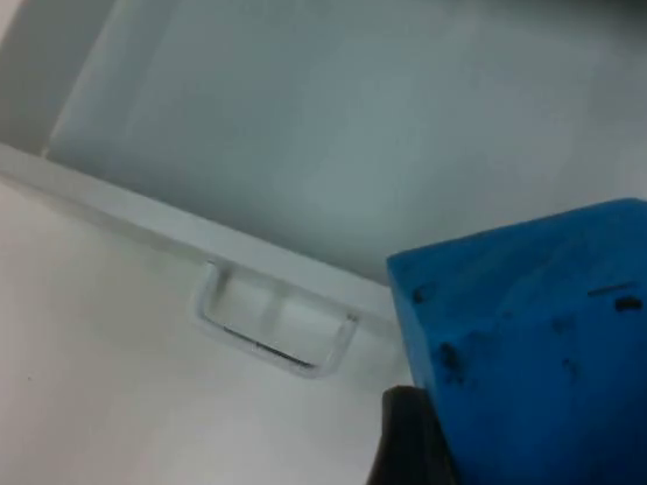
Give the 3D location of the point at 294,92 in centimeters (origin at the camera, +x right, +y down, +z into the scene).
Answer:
(-1.5, -7.5, 35.7)

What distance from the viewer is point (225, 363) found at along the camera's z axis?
31.1 centimetres

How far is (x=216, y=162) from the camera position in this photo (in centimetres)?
34.7

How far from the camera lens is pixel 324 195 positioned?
335mm

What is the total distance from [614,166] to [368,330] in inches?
5.31

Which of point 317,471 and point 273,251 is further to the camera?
point 317,471

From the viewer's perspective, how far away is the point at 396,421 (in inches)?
3.95

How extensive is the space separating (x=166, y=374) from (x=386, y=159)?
14.2 cm

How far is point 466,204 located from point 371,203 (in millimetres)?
44

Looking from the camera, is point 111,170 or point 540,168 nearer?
point 540,168

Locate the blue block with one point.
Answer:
[560,348]

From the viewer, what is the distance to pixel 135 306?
32.5 centimetres

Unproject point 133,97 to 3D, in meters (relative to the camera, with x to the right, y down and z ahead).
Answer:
(-0.097, -0.074, 0.366)

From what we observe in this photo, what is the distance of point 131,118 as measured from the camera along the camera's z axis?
0.361 metres

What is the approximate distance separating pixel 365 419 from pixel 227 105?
0.554ft

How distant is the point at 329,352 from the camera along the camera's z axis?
0.307 metres

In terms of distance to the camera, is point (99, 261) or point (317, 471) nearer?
point (317, 471)

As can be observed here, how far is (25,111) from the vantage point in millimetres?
352
